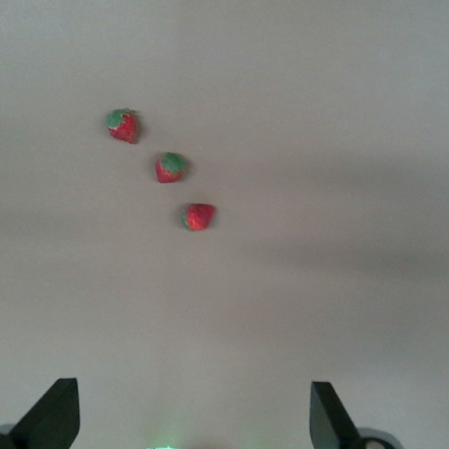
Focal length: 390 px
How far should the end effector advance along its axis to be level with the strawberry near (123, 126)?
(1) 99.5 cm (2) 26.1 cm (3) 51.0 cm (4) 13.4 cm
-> 2
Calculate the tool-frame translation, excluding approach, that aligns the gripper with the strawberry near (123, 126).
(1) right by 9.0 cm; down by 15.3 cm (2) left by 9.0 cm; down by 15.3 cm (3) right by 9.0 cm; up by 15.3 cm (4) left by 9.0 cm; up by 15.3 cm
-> 4
